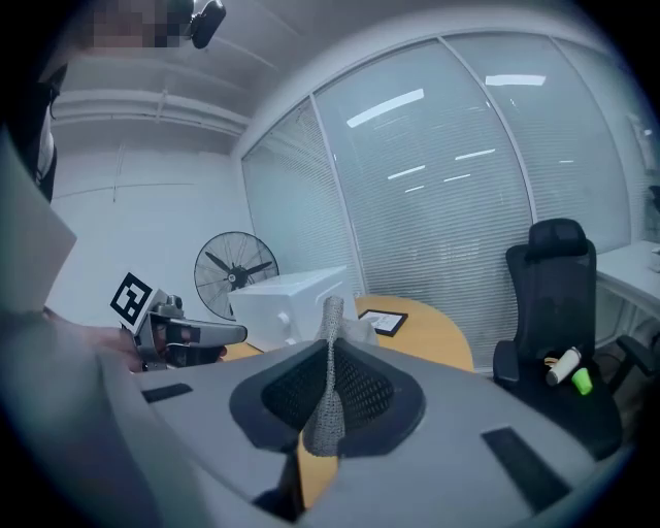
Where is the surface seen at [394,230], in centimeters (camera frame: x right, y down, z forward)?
(37.9, -19.7, 87.5)

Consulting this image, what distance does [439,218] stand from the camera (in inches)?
28.53

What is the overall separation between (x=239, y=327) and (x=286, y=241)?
4.046ft

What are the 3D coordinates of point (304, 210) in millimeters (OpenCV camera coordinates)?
(-202, -415, 1180)

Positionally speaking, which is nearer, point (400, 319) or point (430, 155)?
point (400, 319)

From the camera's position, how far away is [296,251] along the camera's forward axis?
51.67 inches

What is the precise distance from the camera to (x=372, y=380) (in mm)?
63

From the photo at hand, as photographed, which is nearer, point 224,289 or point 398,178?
point 398,178

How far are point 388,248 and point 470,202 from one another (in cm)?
53.0

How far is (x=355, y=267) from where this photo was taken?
105.8cm

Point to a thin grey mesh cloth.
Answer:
(327, 397)

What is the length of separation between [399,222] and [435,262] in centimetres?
31.0

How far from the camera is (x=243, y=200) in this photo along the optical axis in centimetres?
156.2

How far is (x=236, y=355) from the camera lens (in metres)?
0.548

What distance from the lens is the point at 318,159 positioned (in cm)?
101.9

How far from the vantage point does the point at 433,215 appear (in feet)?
2.422

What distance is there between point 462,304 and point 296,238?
4.176 feet

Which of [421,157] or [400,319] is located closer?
[400,319]
